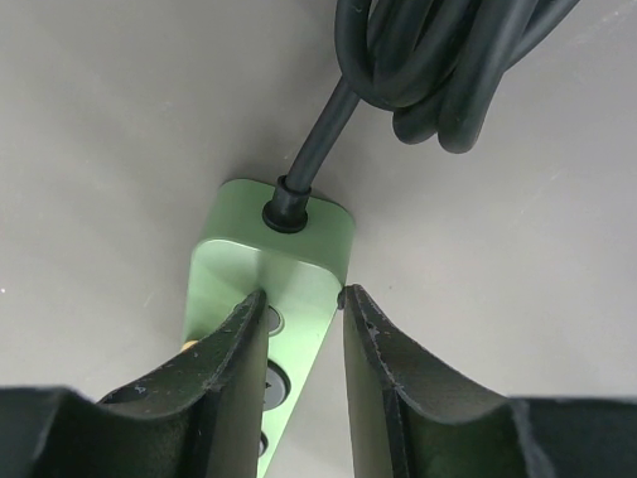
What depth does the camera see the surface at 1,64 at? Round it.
14 cm
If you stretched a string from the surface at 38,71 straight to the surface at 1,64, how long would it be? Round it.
1 cm
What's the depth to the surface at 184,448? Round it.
5 cm
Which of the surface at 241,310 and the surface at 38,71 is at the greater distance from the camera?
The surface at 38,71
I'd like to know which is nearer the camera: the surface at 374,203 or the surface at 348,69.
The surface at 348,69
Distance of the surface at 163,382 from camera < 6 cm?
No
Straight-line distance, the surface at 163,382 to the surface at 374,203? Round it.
9 cm
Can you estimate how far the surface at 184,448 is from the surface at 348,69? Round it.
8 cm
